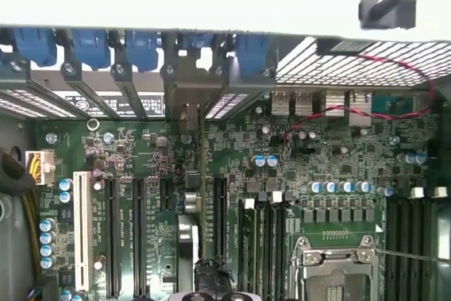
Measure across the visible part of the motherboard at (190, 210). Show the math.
Physical span: about 27.3 cm
Edge pixels: (41, 210), (386, 211)
Apparent span = sqrt((386 - 41)^2 + (211 - 210)^2) = 345 px
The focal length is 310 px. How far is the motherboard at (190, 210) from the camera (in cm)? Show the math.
Depth = focal length * physical span / apparent span = 310 * 27.3 / 345 = 24.5 cm
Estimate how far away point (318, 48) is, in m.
0.12
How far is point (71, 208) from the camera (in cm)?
23.0
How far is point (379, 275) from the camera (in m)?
0.26
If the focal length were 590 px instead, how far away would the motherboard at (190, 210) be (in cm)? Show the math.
Depth = focal length * physical span / apparent span = 590 * 27.3 / 345 = 46.7 cm
